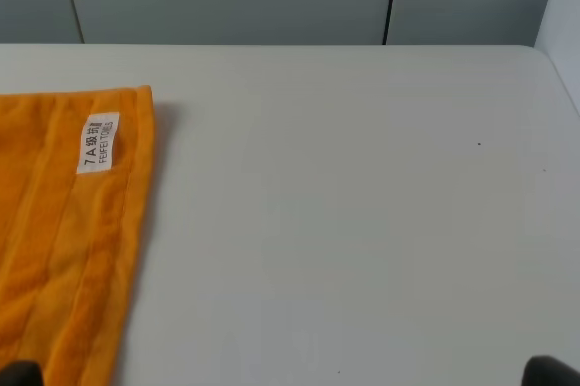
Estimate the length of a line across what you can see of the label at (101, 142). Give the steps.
Actual span ≈ 2.7 cm
Opposite edges: (81, 140), (113, 144)
Apparent span = √((113 - 81)² + (144 - 140)²) = 32 px
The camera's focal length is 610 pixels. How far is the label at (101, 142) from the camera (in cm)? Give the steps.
Distance = focal length × actual span / apparent span = 610 × 2.7 / 32 = 51.5 cm
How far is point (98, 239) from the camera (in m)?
0.44
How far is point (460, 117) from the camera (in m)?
0.56
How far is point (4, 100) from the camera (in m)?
0.54
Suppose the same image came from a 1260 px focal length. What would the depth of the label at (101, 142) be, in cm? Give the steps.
Distance = focal length × actual span / apparent span = 1260 × 2.7 / 32 = 106.3 cm
